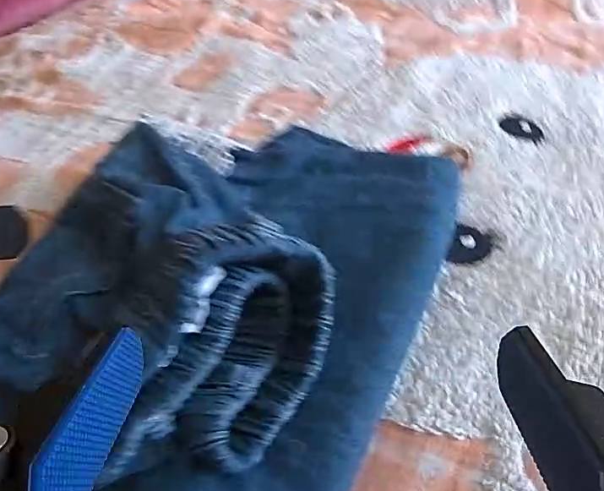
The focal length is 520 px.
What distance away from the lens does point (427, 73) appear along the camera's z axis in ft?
1.14

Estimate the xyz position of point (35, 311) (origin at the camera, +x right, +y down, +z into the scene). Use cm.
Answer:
(-10.9, 2.9, 19.2)

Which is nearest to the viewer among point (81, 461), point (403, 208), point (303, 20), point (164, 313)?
point (81, 461)

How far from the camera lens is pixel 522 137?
29.7 cm

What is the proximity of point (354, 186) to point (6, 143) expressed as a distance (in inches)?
11.77

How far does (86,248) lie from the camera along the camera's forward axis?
0.707 ft

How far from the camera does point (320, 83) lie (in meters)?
0.35

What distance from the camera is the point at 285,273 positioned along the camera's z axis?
0.19 metres

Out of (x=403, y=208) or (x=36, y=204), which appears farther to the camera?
(x=36, y=204)

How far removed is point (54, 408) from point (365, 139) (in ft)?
0.84

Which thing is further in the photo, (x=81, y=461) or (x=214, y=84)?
(x=214, y=84)

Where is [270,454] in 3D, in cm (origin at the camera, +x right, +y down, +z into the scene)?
(-1.2, 7.8, 18.2)

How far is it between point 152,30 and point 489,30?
1.011 ft

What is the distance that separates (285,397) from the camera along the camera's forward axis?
0.18 metres

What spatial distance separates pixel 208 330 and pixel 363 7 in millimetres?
367

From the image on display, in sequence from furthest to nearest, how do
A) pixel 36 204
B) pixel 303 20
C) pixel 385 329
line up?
pixel 303 20 → pixel 36 204 → pixel 385 329

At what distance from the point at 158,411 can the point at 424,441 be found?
0.10m

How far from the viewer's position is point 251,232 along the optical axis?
17.9cm

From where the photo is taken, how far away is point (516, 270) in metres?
0.22

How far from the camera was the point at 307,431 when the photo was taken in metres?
0.18

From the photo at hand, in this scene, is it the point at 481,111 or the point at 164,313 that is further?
the point at 481,111

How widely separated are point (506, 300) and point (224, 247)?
0.409 feet

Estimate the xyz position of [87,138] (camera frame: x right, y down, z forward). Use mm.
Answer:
(-157, -75, 350)
